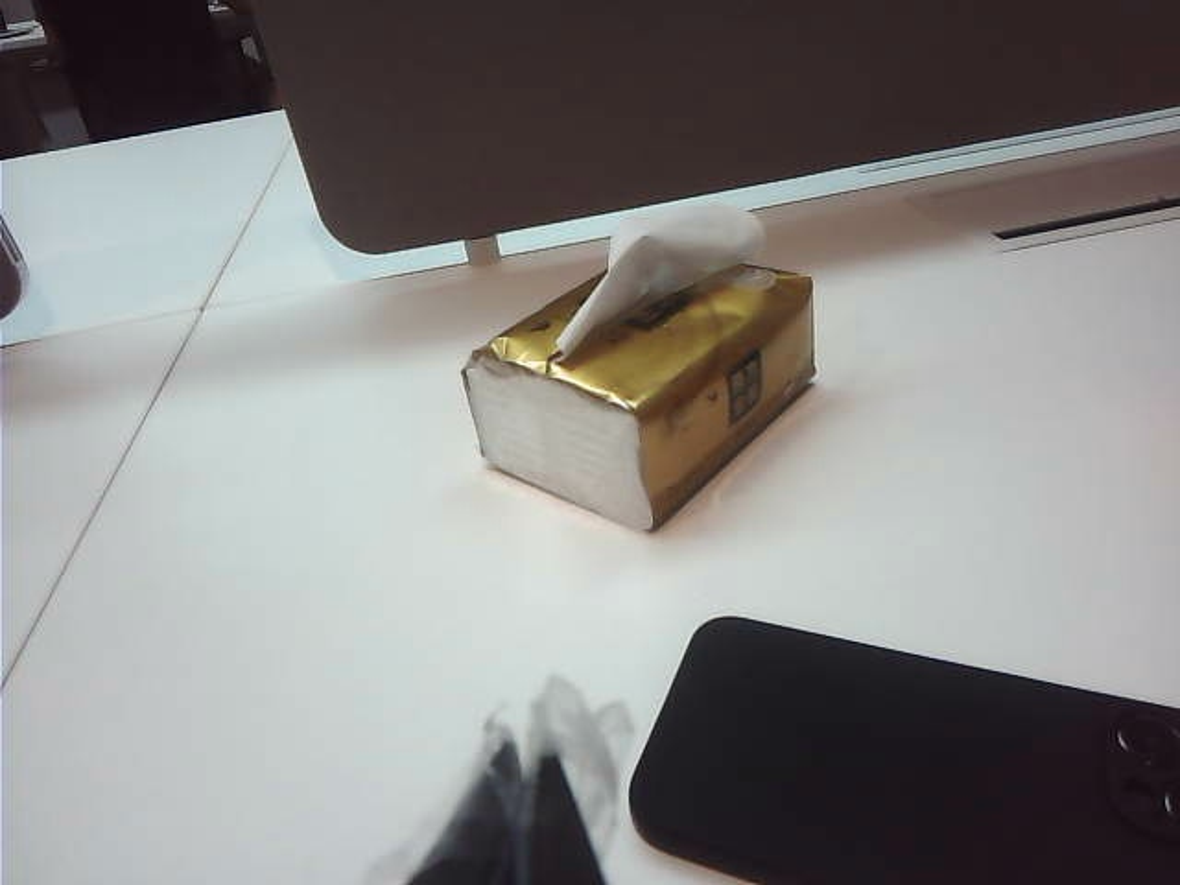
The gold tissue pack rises 0.064 m from the table.
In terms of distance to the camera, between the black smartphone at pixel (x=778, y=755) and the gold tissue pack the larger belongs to the gold tissue pack.
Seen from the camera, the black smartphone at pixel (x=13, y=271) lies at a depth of 0.549 m.
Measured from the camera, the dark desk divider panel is 0.535 m away.
